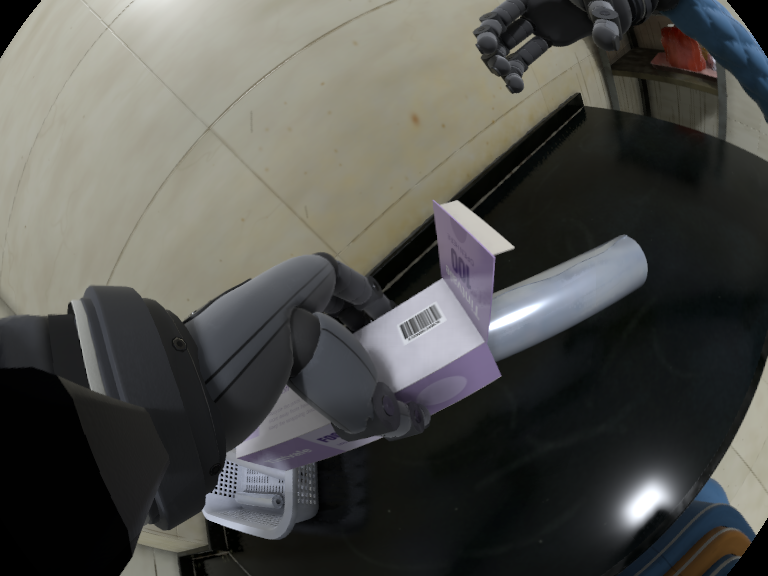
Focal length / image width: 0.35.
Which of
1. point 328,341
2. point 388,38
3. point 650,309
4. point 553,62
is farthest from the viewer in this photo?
point 553,62

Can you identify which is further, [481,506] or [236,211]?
[236,211]

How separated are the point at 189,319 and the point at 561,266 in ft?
0.630

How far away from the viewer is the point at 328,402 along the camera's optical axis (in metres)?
0.087

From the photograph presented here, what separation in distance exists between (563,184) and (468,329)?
439 mm

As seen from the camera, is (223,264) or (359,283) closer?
(359,283)

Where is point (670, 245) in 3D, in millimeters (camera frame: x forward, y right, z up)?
(215, 392, 58)

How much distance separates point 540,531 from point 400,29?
686 mm

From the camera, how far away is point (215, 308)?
0.225 feet

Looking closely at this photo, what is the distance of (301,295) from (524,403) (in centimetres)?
27.9

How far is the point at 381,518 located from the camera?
254 mm

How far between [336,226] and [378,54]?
0.978 ft

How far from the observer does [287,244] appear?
16.34 inches

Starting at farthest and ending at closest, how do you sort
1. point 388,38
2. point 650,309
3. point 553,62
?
point 553,62 → point 388,38 → point 650,309

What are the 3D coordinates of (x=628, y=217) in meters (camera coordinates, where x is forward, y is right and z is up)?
(0.280, 0.371, 0.107)

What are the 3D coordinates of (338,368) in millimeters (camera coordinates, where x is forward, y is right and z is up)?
(85, -15, -27)

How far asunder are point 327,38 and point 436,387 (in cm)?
45.7

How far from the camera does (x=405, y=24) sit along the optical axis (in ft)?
0.950

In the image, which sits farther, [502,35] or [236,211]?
[236,211]

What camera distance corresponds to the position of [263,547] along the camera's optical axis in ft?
0.947

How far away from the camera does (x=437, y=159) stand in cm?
44.0

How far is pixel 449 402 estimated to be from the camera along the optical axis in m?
0.163

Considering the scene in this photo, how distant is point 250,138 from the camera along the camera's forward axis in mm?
312
